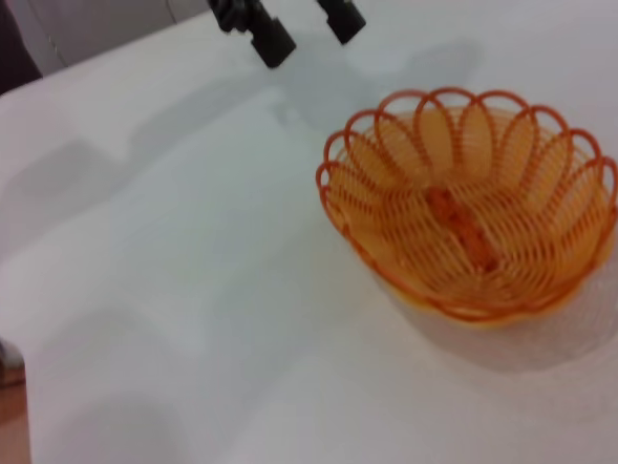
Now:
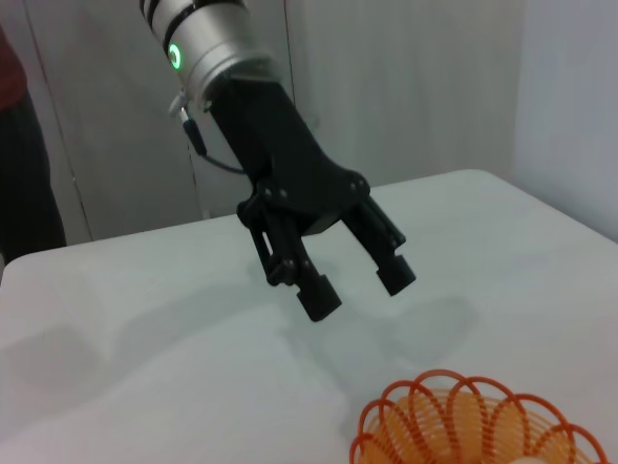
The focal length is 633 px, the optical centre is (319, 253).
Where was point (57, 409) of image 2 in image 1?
[62, 216]
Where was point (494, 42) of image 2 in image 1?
out of view
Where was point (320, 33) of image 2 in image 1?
out of view
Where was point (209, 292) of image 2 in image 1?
[188, 91]
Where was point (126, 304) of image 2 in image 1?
[110, 118]
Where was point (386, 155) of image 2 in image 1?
out of view
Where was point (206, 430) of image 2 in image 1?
[200, 207]
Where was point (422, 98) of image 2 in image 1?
out of view
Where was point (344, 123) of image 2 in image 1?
out of view
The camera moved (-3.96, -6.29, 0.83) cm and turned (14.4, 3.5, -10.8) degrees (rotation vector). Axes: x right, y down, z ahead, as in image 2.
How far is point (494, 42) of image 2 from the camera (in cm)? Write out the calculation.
In image 1: out of view, so can't triangulate
Depth ~ 101.7 cm
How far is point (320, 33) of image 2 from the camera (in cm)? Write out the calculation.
In image 1: out of view, so can't triangulate
Depth ~ 180.8 cm
